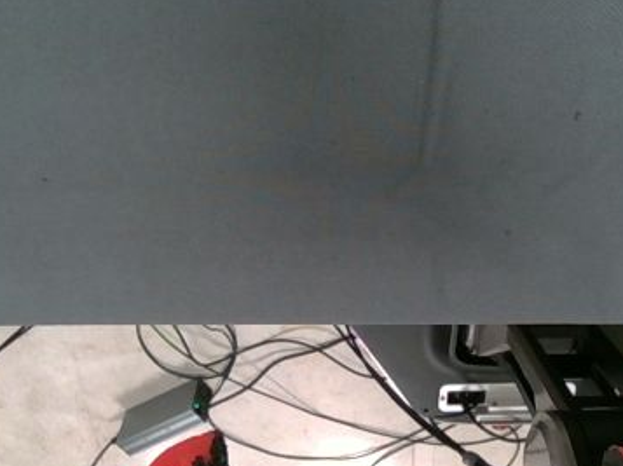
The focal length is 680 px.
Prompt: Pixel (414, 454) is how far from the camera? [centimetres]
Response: Roughly 156.7 centimetres.

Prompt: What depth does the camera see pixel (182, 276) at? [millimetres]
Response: That's 249 millimetres.

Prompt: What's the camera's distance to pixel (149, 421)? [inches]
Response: I'd say 56.4 inches.

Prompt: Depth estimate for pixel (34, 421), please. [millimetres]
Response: About 1538 millimetres from the camera.

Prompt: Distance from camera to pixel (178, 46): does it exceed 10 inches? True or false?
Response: False

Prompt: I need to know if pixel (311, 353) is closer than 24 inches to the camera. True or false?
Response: False

